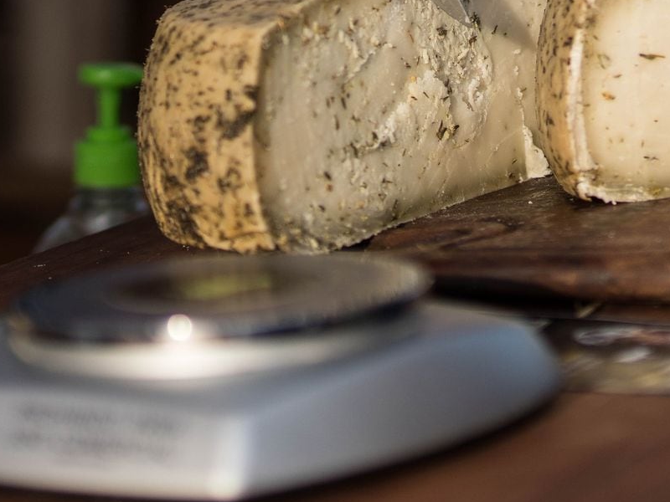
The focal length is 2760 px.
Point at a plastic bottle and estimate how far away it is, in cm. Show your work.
Position in the image: (101, 162)
Edges: (90, 234), (121, 63)
Size in the image = sqrt((121 - 90)^2 + (234 - 63)^2) = 174 px
Real size ≈ 7.4 cm
Distance from the camera = focal length * real size / size in the image = 2760 * 7.4 / 174 = 117.4 cm
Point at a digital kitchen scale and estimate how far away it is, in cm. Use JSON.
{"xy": [186, 383], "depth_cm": 80.1}
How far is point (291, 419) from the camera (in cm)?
79.2
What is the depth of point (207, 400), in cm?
79.5
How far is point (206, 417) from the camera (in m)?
0.791
